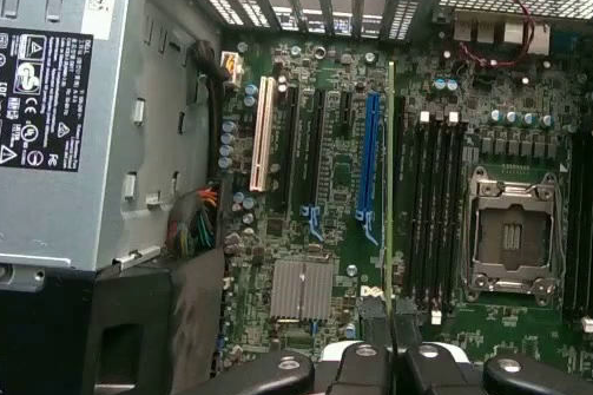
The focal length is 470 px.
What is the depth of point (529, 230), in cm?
35.8
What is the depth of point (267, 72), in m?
0.363
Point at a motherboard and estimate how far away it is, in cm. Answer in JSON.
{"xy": [511, 156], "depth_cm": 36.4}
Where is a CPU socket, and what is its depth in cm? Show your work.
Position in the image: (511, 221)
Edges: (510, 291), (514, 183)
Span in pixels = sqrt((514 - 510)**2 + (291 - 183)**2) = 108 px
Actual span ~ 8.3 cm
Distance from the camera = focal length * actual span / span in pixels = 470 * 8.3 / 108 = 36.1 cm
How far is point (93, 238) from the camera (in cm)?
20.9
